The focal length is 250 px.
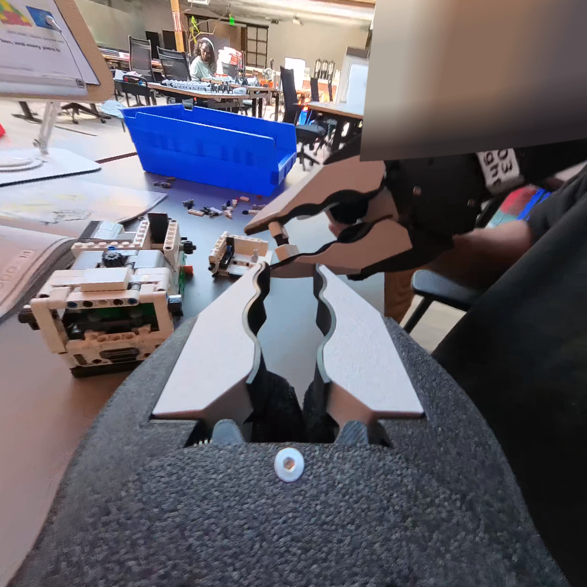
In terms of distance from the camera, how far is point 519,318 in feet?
0.679

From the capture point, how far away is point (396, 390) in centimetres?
6.9

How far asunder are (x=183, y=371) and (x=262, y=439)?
0.115 metres

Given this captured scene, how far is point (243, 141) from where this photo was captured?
424 mm

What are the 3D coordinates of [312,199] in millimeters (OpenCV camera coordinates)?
(12, -58, 153)

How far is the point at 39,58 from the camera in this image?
36.0cm

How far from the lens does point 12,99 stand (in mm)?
344

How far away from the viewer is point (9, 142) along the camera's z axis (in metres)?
2.621

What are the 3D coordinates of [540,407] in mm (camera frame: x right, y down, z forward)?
(170, 79, 170)

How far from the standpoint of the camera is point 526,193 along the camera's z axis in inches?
111.56

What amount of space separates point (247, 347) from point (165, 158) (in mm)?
533

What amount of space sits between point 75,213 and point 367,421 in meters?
0.419

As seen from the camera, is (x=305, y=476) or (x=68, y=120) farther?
(x=68, y=120)

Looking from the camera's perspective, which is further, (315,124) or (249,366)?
(315,124)

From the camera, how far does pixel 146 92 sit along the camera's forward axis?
2358 millimetres

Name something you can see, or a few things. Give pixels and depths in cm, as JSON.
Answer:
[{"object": "small white sub-assembly", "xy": [236, 254], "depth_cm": 31.2}, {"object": "blue bin", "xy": [209, 149], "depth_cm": 44.6}]

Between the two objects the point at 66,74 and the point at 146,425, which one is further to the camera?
the point at 66,74

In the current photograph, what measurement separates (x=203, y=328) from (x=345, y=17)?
7.302 m
